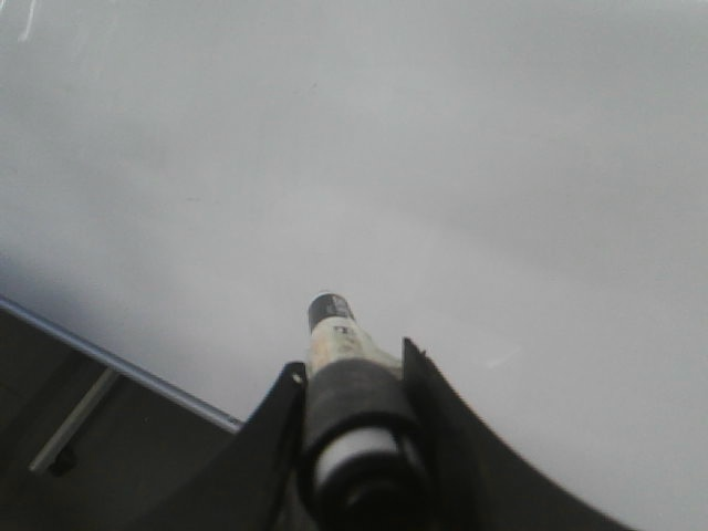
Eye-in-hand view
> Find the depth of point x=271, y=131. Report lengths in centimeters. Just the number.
36.8
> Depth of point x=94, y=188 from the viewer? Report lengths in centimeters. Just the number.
47.0
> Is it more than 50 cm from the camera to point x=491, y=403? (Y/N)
N.
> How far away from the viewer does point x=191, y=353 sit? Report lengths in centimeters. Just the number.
49.0
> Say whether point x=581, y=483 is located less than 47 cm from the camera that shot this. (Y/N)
Y.
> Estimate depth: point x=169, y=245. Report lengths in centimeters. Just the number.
45.3
